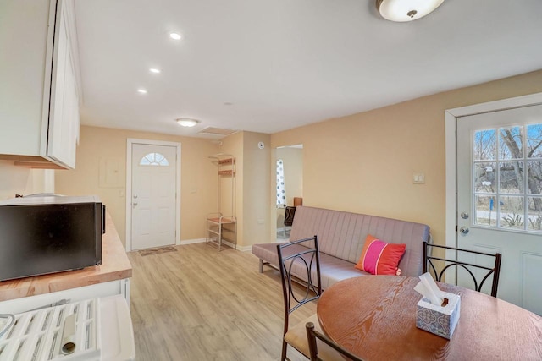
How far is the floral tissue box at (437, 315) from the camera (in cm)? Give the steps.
Opposite edges: (442, 290), (442, 337)
Actual size ≈ 20.1 cm
Size in the image = 337 - 290 = 47 px
Focal length ≈ 250 px
Distance = focal length · actual size / size in the image = 250 · 20.1 / 47 = 106.9 cm
